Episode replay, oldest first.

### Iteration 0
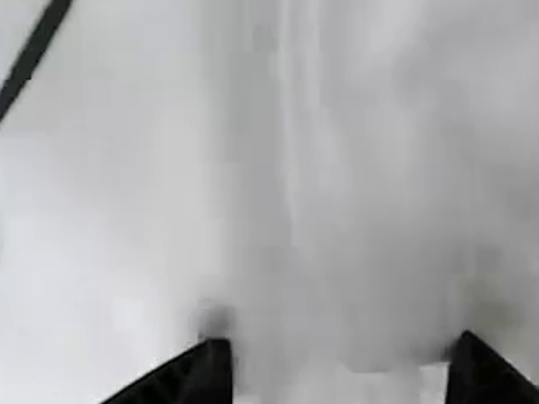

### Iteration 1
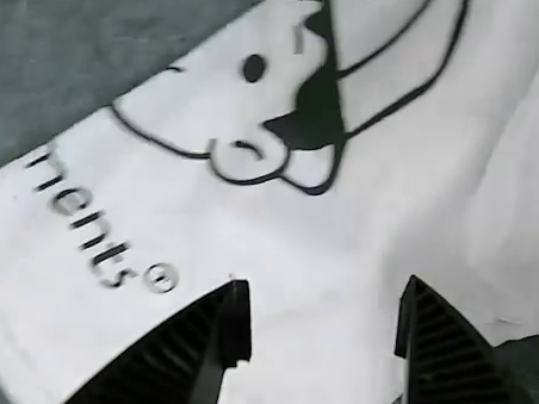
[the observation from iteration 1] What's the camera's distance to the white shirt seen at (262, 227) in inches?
7.9 inches

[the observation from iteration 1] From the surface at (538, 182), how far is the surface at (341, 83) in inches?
2.9 inches

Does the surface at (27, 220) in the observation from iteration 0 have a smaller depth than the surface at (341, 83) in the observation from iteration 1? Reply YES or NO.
YES

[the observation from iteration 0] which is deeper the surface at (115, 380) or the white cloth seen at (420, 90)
the surface at (115, 380)

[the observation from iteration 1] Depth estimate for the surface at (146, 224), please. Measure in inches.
8.1 inches

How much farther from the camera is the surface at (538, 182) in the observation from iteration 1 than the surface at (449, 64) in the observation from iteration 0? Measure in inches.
2.5 inches

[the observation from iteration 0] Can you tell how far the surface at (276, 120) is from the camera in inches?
4.9 inches

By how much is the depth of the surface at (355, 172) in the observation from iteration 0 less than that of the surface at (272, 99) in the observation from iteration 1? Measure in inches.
2.6 inches

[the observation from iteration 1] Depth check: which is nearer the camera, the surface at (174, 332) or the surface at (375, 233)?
the surface at (174, 332)

